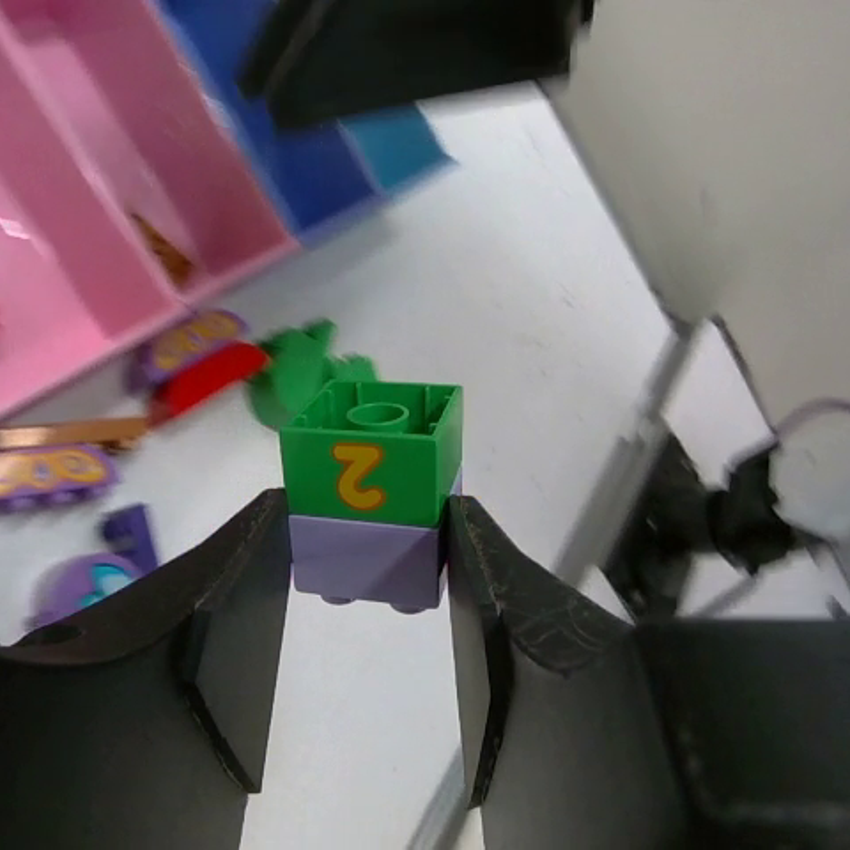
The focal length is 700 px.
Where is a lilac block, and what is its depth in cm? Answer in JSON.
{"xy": [346, 558], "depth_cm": 14.5}
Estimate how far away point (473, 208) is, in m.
0.563
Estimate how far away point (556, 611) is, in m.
0.083
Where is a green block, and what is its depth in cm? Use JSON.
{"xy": [374, 450], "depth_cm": 13.4}
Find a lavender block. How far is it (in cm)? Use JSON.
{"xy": [20, 479], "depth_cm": 28.0}
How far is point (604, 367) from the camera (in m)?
0.647
